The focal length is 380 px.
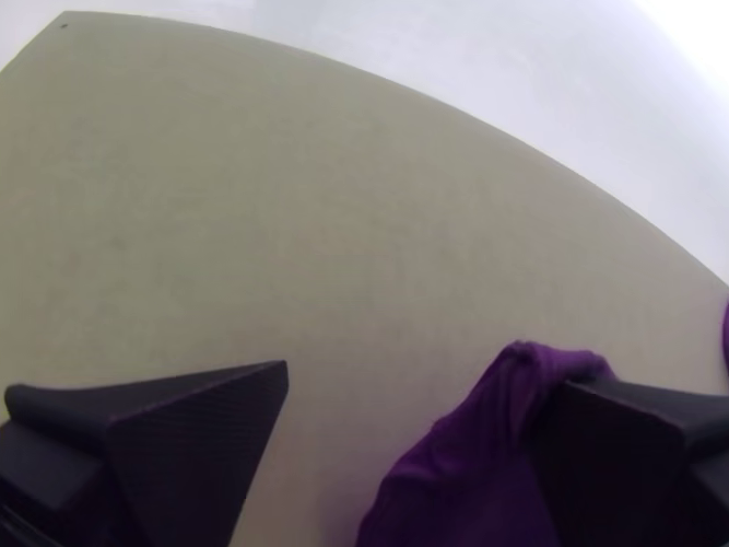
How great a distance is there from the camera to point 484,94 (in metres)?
0.40

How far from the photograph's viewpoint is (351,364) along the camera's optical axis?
6.68 inches

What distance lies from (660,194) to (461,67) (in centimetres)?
41.5

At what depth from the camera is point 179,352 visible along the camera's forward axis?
144mm

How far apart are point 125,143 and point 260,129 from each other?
8.2cm

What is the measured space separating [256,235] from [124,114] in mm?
118

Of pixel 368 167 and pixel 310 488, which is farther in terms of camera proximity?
pixel 368 167

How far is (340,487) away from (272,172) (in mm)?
161

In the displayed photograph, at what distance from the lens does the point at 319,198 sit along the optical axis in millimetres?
201

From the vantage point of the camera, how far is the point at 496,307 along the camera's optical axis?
0.708 feet

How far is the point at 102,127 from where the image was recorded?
0.17 meters

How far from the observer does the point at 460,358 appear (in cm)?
19.2

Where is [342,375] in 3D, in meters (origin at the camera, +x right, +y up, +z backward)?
(-0.010, -0.046, -0.166)

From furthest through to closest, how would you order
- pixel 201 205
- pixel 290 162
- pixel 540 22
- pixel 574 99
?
pixel 574 99
pixel 540 22
pixel 290 162
pixel 201 205

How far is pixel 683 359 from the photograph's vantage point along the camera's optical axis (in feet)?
0.96

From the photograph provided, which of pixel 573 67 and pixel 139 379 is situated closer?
pixel 139 379

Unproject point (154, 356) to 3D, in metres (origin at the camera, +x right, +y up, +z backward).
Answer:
(-0.089, -0.034, -0.139)
